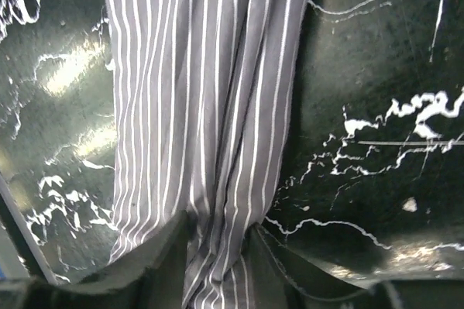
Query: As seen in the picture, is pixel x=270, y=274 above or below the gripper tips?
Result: Below.
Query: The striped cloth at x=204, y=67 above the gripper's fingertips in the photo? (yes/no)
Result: Yes.
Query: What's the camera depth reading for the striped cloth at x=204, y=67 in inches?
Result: Around 4.8 inches.
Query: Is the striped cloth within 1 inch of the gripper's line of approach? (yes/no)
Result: No
